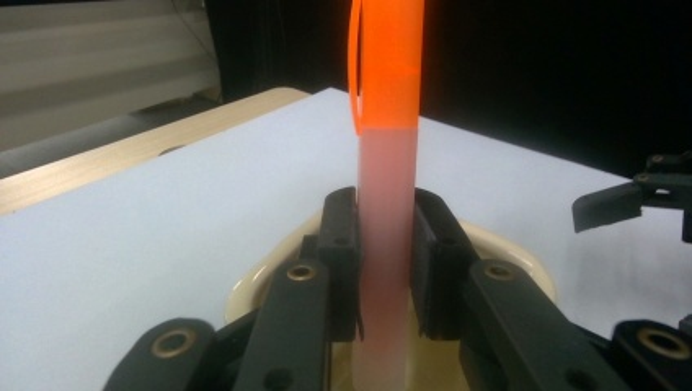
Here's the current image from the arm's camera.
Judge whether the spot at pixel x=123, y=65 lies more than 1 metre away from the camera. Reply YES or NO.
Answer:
YES
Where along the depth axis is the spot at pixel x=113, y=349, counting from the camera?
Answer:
19.1 centimetres
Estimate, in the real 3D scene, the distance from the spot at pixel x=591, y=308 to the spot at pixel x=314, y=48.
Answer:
105.5 centimetres
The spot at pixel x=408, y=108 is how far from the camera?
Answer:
8.2 centimetres
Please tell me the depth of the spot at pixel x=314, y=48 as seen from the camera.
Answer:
110.5 centimetres
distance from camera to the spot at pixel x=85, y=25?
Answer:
118.6 centimetres
